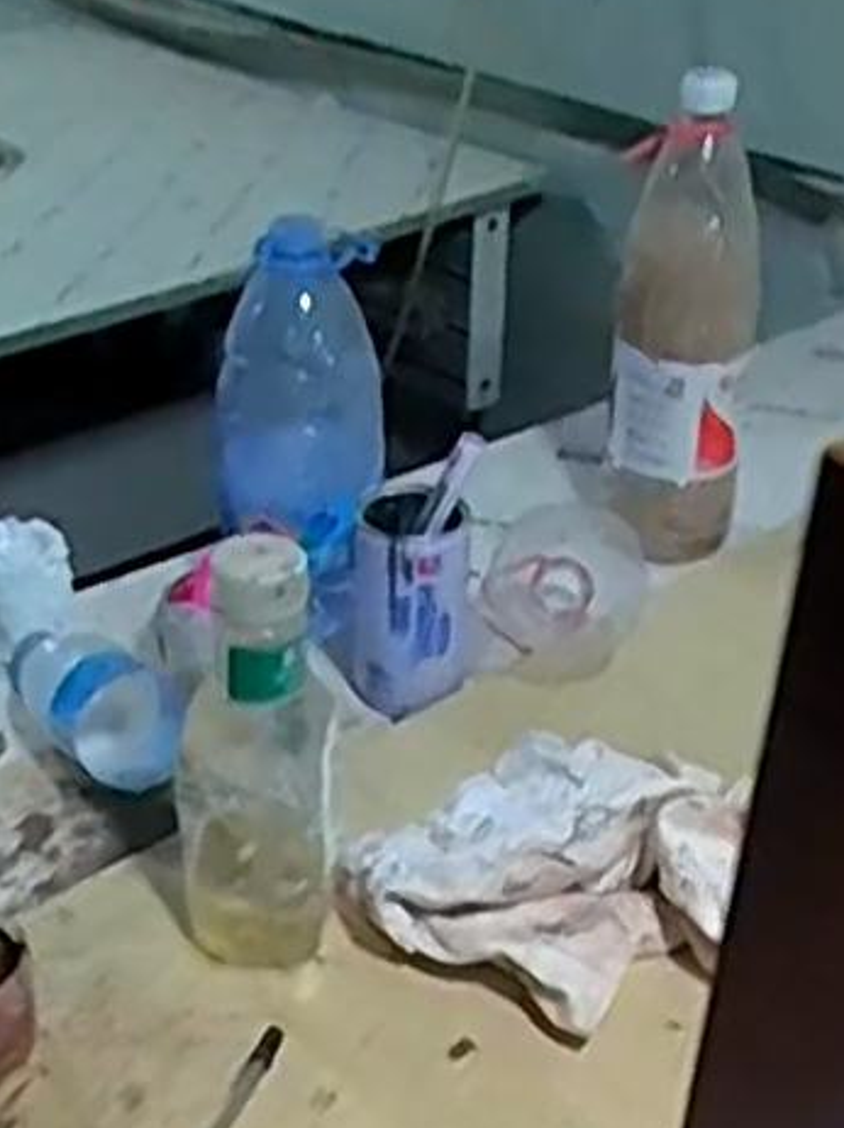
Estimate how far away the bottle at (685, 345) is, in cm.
104.0
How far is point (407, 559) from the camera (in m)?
0.893
